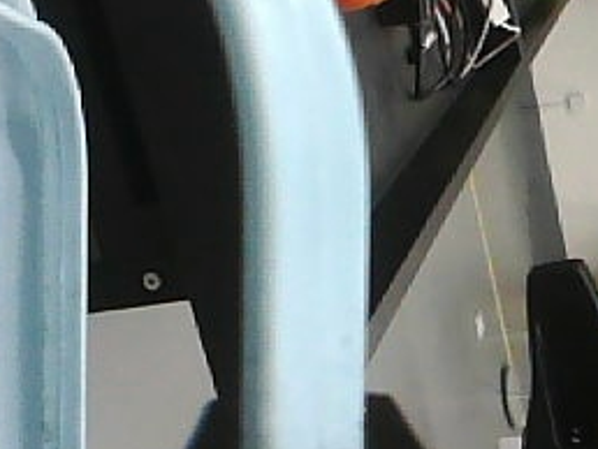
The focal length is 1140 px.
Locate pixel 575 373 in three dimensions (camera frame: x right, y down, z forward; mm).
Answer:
(100, 54, 415)

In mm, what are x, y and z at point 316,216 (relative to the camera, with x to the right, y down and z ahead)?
(1, 0, 71)

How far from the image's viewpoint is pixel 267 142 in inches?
2.88

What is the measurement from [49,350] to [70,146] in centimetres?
5.6

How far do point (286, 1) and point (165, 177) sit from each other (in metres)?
0.640

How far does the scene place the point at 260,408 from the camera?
0.076 m

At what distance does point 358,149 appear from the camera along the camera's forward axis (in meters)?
0.075

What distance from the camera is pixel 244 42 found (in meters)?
0.075

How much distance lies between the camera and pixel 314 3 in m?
0.081

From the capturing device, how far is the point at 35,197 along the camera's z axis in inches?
11.81

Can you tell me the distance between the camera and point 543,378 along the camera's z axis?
423 mm

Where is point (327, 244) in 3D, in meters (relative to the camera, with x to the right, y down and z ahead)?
(0.002, 0.001, 0.070)

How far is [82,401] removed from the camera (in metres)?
0.313

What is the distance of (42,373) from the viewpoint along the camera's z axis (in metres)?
0.308
